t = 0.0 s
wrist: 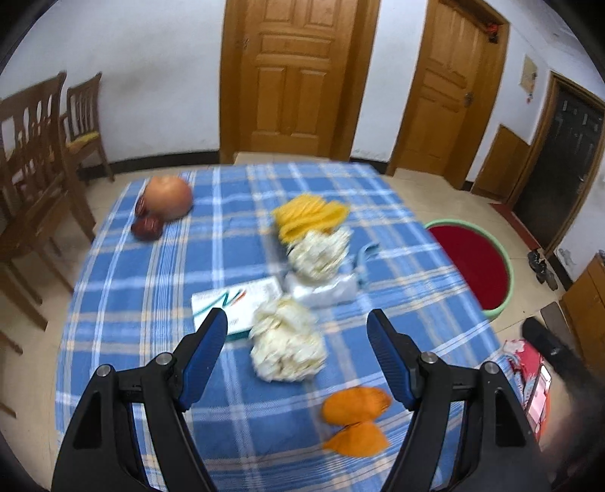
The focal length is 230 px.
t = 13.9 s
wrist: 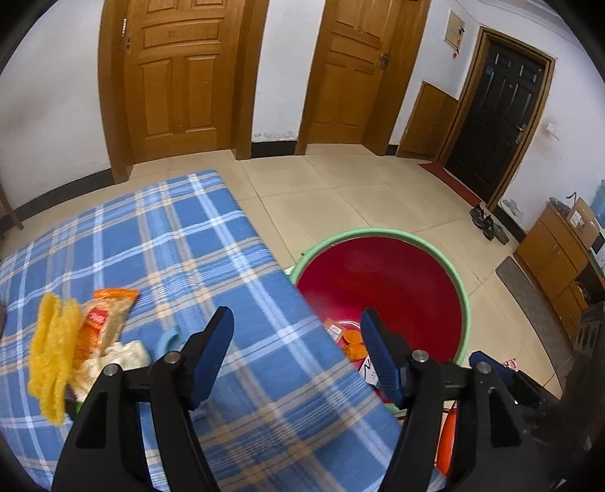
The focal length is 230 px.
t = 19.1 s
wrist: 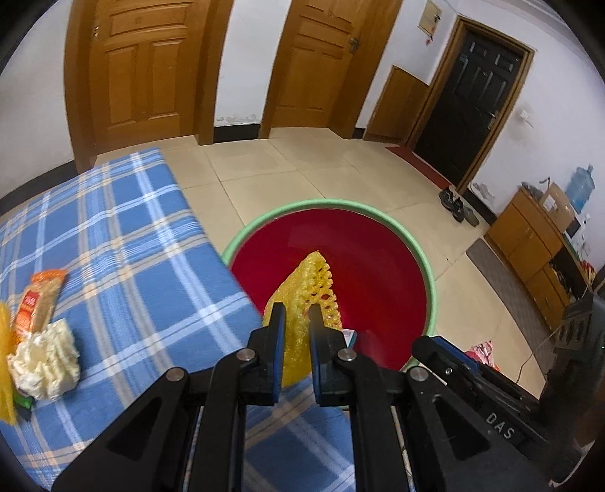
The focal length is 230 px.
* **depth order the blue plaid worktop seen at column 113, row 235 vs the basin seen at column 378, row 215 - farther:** the basin
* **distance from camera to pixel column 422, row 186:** 71.5 in
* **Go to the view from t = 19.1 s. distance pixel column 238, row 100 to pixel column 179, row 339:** 62.0 in
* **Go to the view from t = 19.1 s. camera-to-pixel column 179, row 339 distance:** 5.3 in
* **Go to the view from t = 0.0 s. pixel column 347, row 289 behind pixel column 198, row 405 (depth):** 3.1 in
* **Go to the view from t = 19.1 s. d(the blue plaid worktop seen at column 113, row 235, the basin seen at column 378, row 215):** 12.0 in
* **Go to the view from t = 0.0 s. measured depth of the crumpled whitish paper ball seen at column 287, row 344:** 6.4 in
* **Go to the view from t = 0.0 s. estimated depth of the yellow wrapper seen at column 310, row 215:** 9.8 in
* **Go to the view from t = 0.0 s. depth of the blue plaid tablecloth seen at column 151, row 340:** 7.3 in
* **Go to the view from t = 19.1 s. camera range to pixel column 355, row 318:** 16.2 in
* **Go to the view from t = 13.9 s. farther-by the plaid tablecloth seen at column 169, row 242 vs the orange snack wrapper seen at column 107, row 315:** 3.4 in
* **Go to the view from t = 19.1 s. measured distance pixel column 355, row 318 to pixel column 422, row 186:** 73.0 in
